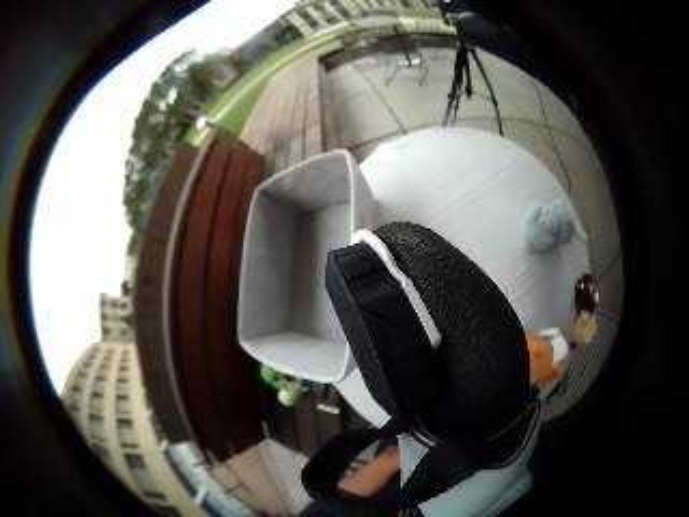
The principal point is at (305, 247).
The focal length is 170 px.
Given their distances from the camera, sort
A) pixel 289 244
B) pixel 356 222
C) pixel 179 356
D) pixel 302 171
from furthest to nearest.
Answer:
pixel 179 356
pixel 289 244
pixel 302 171
pixel 356 222

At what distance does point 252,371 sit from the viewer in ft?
3.099

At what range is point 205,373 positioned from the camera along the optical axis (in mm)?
730

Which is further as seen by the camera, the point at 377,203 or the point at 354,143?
the point at 354,143

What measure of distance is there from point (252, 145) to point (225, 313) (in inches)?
70.61

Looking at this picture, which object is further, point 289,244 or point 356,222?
point 289,244

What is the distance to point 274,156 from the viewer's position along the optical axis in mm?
1335

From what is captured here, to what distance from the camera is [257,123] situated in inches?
76.36

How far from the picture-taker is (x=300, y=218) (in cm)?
48.9

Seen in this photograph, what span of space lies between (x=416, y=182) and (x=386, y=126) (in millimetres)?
1374

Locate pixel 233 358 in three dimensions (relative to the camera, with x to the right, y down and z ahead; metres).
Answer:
(-0.463, 0.711, 0.883)

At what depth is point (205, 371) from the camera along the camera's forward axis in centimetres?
73.5

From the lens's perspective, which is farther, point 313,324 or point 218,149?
point 218,149

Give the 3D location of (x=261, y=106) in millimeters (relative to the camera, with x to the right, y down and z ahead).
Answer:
(-739, -2337, 2172)

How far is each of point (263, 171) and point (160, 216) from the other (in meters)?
0.913

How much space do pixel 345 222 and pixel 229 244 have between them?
35.25 inches

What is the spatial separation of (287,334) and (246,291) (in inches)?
6.01

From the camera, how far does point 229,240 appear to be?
3.466 ft

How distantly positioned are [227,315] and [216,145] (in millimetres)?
1246

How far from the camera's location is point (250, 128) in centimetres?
201.4

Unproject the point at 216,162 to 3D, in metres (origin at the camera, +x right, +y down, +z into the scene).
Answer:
(-0.666, -0.631, 1.057)

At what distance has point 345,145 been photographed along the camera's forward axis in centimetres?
139.6

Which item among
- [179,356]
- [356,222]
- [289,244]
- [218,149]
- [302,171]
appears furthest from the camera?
[218,149]
